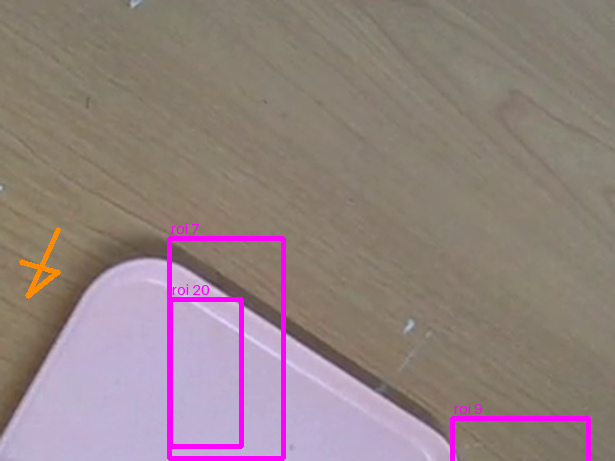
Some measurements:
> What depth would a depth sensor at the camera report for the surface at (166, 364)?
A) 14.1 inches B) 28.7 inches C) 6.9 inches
A
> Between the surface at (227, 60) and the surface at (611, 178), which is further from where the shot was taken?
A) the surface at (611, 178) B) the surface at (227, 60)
A
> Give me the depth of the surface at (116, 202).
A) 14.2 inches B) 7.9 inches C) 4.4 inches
A
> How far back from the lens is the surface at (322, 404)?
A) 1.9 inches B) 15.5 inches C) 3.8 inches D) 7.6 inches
B
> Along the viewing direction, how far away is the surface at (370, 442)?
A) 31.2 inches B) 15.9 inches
B
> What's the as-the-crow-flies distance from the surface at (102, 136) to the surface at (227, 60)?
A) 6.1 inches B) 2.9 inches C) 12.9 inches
B
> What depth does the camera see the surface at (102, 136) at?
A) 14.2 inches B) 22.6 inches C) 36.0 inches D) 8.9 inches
A
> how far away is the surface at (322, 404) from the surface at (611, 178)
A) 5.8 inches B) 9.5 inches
B
